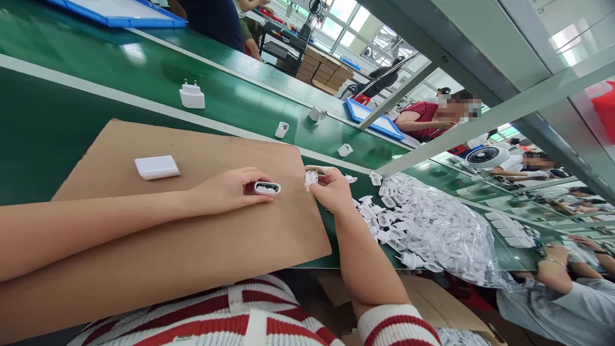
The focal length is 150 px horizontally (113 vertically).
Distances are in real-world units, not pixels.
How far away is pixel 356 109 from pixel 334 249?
1.013 metres

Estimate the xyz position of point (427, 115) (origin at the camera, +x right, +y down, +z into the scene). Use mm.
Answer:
(921, -615, 1179)

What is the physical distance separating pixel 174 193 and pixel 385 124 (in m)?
1.379

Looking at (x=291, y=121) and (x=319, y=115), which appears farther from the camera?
(x=319, y=115)

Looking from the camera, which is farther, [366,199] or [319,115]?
[319,115]

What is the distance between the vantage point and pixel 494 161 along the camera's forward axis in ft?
4.501

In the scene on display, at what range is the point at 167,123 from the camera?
34.3cm

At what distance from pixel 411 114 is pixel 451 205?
101.8cm

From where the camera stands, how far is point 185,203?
0.196 metres

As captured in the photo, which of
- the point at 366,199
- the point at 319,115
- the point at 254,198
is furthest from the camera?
the point at 319,115

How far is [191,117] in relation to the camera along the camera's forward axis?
0.365m

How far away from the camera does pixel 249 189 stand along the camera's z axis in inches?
11.83

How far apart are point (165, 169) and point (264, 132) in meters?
0.313

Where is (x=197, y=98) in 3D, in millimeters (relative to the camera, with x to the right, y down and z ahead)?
(-290, -257, 387)

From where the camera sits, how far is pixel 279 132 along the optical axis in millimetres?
462

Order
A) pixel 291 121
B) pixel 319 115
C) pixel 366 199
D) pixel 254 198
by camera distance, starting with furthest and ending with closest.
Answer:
pixel 319 115 → pixel 291 121 → pixel 366 199 → pixel 254 198

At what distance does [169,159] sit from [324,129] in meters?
0.583

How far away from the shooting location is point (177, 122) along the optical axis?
0.355 meters

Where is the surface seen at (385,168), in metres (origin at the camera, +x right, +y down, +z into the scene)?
(0.285, -0.027, 0.571)

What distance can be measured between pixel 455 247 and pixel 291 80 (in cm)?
120.7

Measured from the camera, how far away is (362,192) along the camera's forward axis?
0.519 meters

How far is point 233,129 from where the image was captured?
1.297 ft
